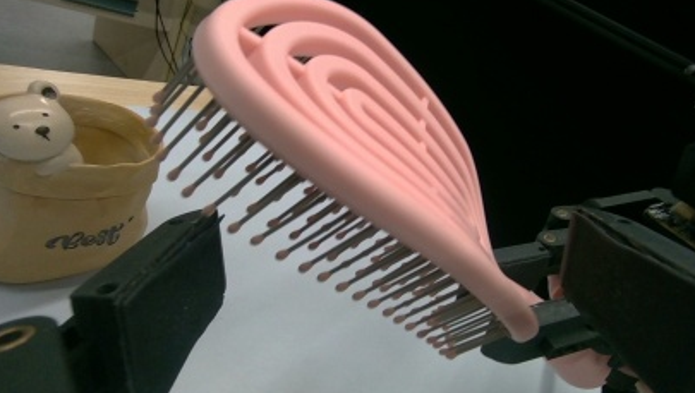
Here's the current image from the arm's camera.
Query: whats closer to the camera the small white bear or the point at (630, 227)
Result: point at (630, 227)
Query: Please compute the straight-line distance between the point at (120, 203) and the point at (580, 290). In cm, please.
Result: 20.5
